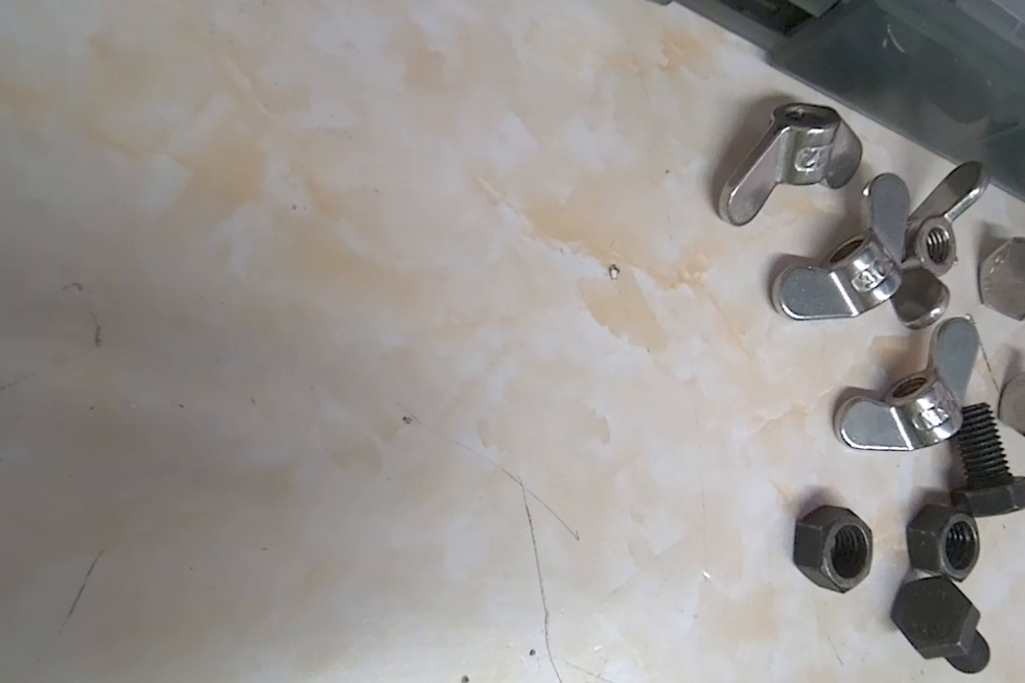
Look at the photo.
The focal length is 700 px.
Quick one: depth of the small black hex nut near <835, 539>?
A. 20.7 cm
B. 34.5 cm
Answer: A
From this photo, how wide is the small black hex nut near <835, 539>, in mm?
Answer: 24 mm.
